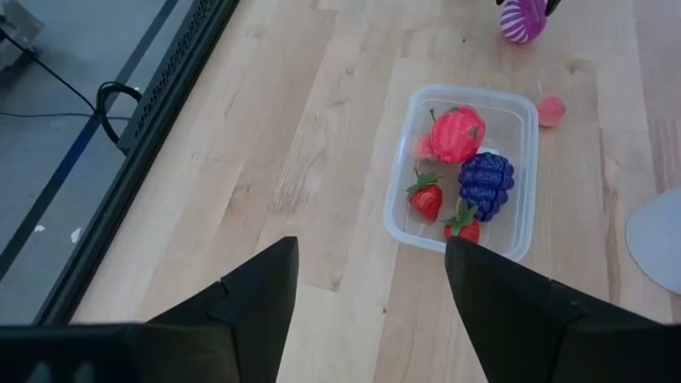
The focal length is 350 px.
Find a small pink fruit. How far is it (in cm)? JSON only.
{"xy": [551, 110], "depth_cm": 36.2}
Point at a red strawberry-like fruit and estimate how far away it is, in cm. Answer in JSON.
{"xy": [424, 193], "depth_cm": 32.9}
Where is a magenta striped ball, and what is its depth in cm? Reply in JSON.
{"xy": [524, 19], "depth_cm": 40.2}
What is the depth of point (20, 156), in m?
1.52
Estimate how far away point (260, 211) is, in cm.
37.1
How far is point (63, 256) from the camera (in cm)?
130.3
